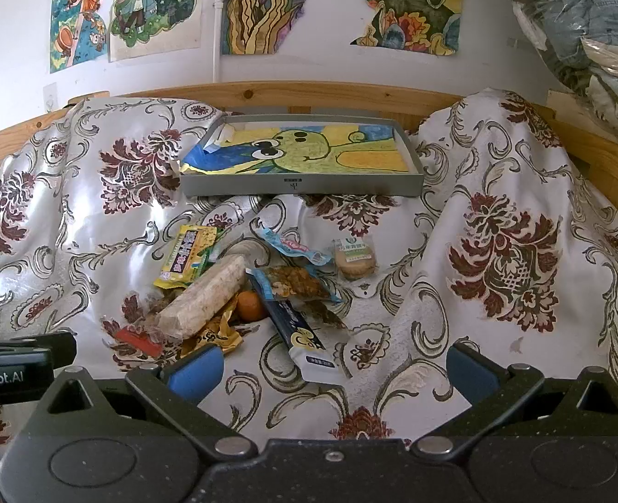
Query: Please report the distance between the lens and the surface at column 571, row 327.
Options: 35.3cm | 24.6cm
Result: 24.6cm
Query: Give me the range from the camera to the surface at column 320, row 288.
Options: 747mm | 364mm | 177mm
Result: 364mm
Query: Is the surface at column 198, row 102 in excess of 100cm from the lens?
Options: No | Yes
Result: No
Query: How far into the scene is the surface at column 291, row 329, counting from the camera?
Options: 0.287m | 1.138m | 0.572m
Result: 0.287m
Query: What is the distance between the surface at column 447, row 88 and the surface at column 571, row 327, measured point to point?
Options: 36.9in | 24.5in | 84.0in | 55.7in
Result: 24.5in
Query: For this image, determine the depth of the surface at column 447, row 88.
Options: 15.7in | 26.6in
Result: 26.6in
